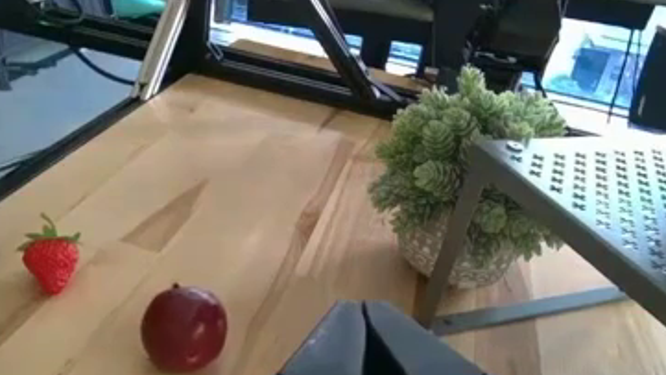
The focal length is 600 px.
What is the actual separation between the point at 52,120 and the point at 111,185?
2.166 m

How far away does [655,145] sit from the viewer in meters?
0.373

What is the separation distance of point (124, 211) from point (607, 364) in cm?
36.0

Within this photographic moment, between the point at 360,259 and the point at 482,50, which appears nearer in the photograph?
the point at 360,259

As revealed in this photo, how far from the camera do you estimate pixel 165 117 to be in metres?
0.612

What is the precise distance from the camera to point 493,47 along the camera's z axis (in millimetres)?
645

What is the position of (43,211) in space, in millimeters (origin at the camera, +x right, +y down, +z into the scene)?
(-214, 18, 433)

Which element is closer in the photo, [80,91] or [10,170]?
[10,170]

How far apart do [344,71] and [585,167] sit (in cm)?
41.5

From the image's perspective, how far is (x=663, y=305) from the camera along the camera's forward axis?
234mm

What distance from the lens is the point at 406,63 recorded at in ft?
3.344

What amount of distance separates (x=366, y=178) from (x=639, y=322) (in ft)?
0.839

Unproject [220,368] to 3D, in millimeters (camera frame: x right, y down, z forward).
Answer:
(-64, 102, 331)

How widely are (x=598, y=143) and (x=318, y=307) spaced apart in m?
0.201

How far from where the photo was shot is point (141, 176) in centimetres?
50.1

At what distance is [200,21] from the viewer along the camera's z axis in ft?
2.334

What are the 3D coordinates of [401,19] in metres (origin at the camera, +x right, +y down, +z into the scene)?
(0.108, -0.266, 0.969)

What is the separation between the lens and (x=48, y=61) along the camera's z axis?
2.962 meters

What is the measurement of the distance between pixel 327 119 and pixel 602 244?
449 millimetres

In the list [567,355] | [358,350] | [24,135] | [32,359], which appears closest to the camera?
[358,350]

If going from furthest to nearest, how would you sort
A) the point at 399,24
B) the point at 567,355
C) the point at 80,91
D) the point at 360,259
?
the point at 80,91 → the point at 399,24 → the point at 360,259 → the point at 567,355

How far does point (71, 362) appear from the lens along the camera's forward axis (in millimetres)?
315

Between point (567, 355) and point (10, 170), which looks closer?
point (567, 355)
